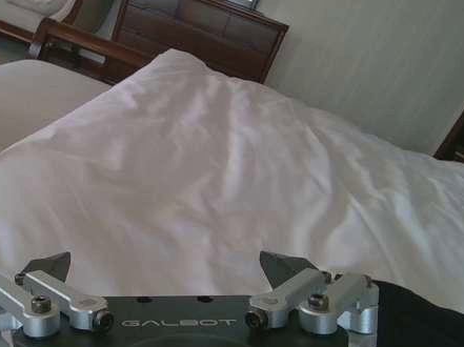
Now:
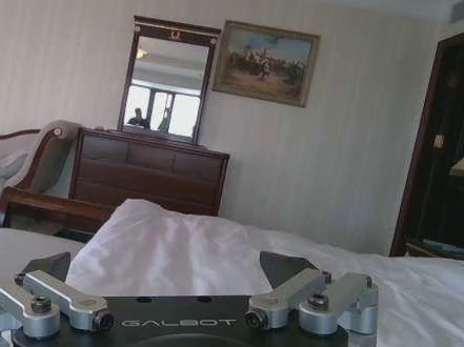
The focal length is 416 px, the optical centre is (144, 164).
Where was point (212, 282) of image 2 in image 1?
[249, 139]
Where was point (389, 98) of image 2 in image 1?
out of view
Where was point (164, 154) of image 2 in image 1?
[218, 14]
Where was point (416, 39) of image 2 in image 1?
out of view
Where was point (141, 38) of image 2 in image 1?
out of view
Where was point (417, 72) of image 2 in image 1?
out of view
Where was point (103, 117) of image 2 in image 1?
out of view
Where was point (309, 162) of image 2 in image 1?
[375, 50]
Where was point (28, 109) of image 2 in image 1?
out of view
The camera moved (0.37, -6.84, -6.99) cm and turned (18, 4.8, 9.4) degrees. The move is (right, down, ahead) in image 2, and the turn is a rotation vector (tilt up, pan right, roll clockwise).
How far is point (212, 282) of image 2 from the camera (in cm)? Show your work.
Same point in image 1: (249, 139)
Lens distortion: small
Corrected for the turn = (249, 139) rotated by (-18, -4.8, -9.4) degrees = (220, 256)
Shift in y = 256 − 282 = -26 px
Pixels from centre = 256 − 164 = 92 px
Depth = (focal length × move down − pixels from centre × move ahead) ÷ shift = (416 × (-6.84) − 92 × (-6.99)) ÷ (-26) = (-2845.44 − (-643.08)) ÷ (-26) = -2202.36 ÷ (-26) = 84.7 cm
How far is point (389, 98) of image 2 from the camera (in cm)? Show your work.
Same point in image 1: out of view, so can't triangulate
Depth by eye ≈ 341.1 cm
